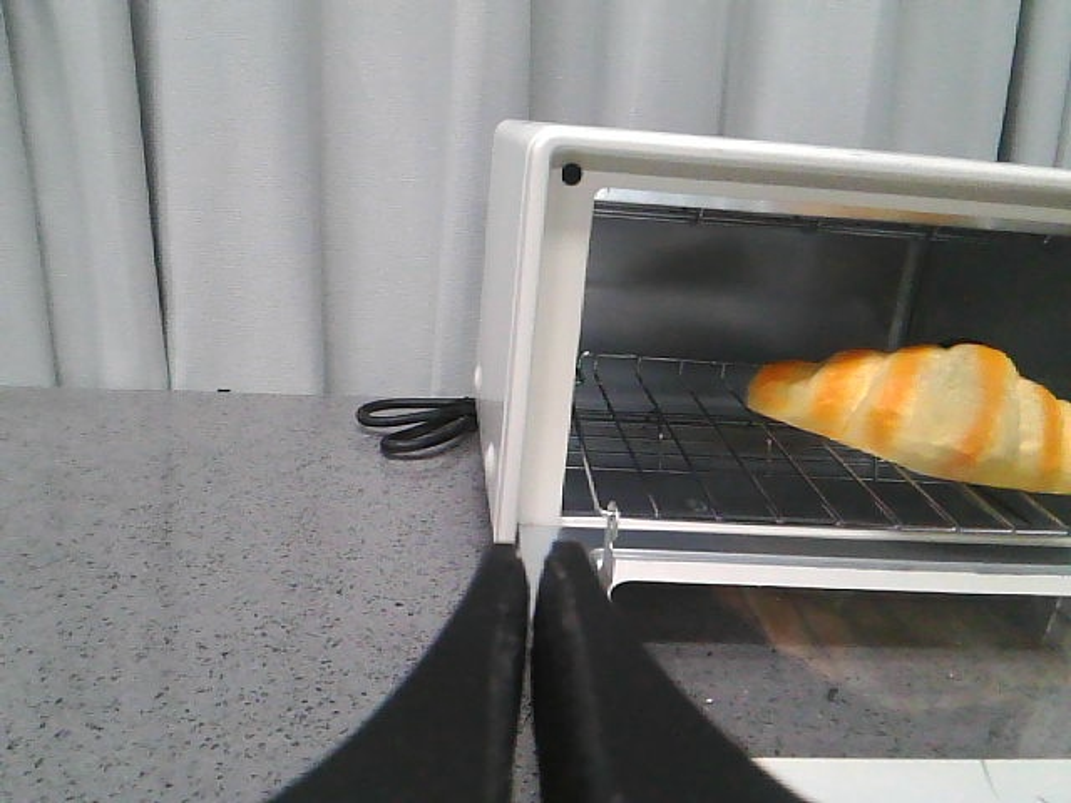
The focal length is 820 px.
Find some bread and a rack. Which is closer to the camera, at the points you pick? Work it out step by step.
Bread: at (949, 414), depth ≈ 34.0 cm
Rack: at (660, 450), depth ≈ 49.1 cm
Compare the depths: 34.0 < 49.1
Closer to the camera: bread
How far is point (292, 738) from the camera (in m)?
0.29
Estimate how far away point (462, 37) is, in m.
0.56
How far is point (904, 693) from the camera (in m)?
0.34
